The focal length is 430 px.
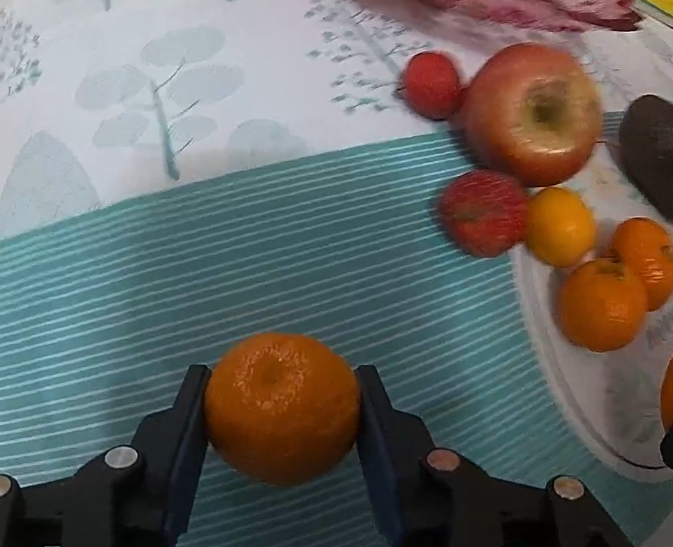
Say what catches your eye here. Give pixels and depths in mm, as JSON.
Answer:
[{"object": "round orange mandarin", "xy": [282, 408], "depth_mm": 95}]

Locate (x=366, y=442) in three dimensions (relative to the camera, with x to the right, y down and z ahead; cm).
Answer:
(0.8, 4.2, 10.1)

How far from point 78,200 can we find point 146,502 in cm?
13.4

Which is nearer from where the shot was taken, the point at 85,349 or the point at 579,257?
the point at 85,349

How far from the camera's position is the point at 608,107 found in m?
0.255

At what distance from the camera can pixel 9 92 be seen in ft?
0.547

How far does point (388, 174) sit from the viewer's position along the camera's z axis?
0.606 ft

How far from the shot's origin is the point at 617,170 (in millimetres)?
227

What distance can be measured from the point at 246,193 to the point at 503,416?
0.136 m

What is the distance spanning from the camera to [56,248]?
0.143 meters

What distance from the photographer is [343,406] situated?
103 millimetres

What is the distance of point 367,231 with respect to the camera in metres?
0.172

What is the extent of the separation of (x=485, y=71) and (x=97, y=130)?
17.5 centimetres

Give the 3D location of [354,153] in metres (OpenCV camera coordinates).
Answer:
(0.009, -0.053, 0.186)

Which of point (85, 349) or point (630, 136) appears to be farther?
point (630, 136)

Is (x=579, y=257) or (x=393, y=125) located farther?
(x=393, y=125)

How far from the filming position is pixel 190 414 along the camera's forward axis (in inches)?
3.68

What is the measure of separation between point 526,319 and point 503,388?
0.032 meters
